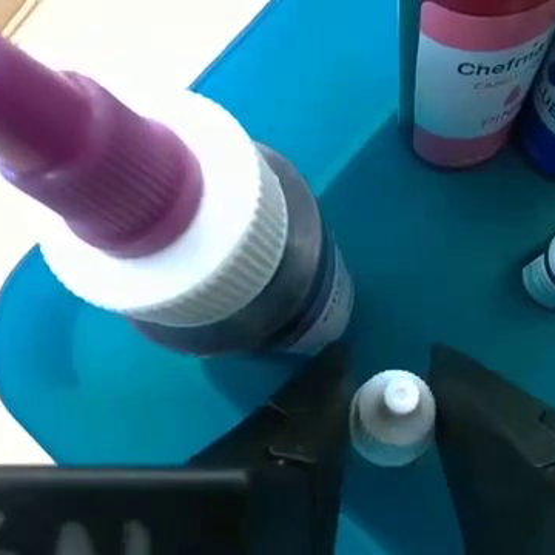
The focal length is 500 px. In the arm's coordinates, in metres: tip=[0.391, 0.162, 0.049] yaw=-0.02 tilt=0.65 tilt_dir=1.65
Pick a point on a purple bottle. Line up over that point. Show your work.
Purple bottle: at (188, 244)
Going straight down, the gripper lands at: (398, 369)
Offset right in the picture ≈ -0.023 m
Offset up in the picture ≈ 0.007 m
Picture right, in the arm's axes = (cos(yaw), sin(yaw)) = (cos(-0.02), sin(-0.02)) = (1.000, -0.020)
Picture up, in the arm's axes = (-sin(yaw), cos(yaw)) = (0.020, 1.000)
Move = offset right * picture right + offset up * picture up = -0.023 * (1.000, -0.020) + 0.007 * (0.020, 1.000) = (-0.023, 0.007) m
New position = tip + move = (0.391, 0.162) + (-0.023, 0.007) = (0.368, 0.169) m
Length of the move = sqrt((-0.023)^2 + 0.007^2) = 0.024 m
Lined up to begin with (within 0.02 m)? 0.024 >= 0.02, so no
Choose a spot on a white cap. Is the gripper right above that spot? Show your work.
White cap: at (395, 407)
Going straight down, the gripper lands at: (398, 369)
Offset right in the picture ≈ -0.001 m
Offset up in the picture ≈ -0.009 m
Picture right, in the arm's axes = (cos(yaw), sin(yaw)) = (cos(-0.02), sin(-0.02)) = (1.000, -0.020)
Picture up, in the arm's axes = (-sin(yaw), cos(yaw)) = (0.020, 1.000)
Move = offset right * picture right + offset up * picture up = -0.001 * (1.000, -0.020) + (-0.009) * (0.020, 1.000) = (-0.001, -0.009) m
New position = tip + move = (0.391, 0.162) + (-0.001, -0.009) = (0.390, 0.153) m
Length of the move = sqrt((-0.001)^2 + (-0.009)^2) = 0.009 m
Lined up (within 0.02 m)? 0.009 < 0.02, so yes
